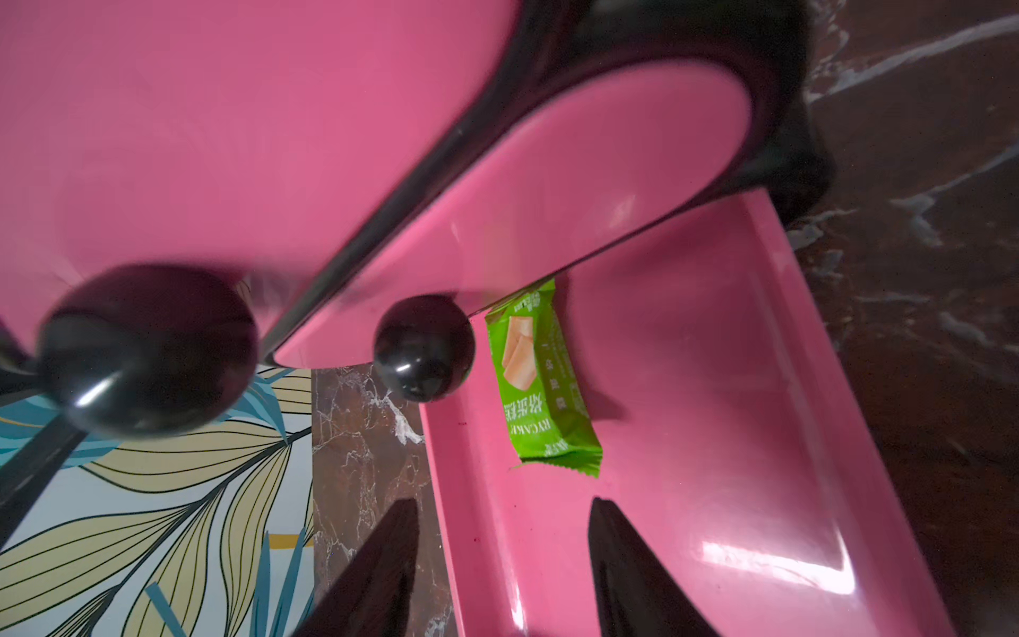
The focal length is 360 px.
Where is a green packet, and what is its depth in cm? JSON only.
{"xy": [543, 386], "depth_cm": 15.1}
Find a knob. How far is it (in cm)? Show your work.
Position in the image: (145, 350)
Endpoints: (143, 264), (149, 438)
Size in the image = √((149 − 143)² + (438 − 264)²) = 174 px
Physical size ≈ 2.9 cm
Depth = focal length × physical size ÷ size in the image = 360 × 2.9 ÷ 174 = 6.0 cm
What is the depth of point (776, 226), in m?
0.088
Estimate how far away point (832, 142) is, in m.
0.115
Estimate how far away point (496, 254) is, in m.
0.087
